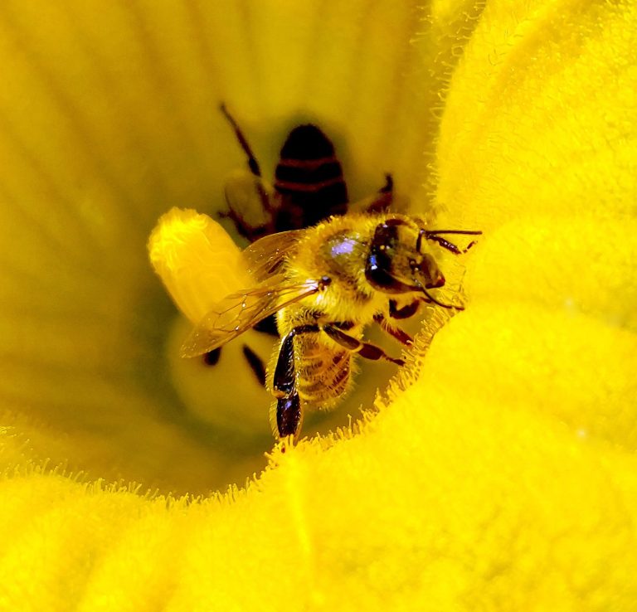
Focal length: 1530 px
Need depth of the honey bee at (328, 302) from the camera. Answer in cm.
7.6 centimetres
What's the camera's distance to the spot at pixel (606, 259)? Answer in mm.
66 millimetres
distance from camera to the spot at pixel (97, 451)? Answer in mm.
83 millimetres
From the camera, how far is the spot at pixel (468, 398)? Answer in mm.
66 millimetres
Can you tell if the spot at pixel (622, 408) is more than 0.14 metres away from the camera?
No
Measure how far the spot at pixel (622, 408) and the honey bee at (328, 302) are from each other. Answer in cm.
1.8 centimetres
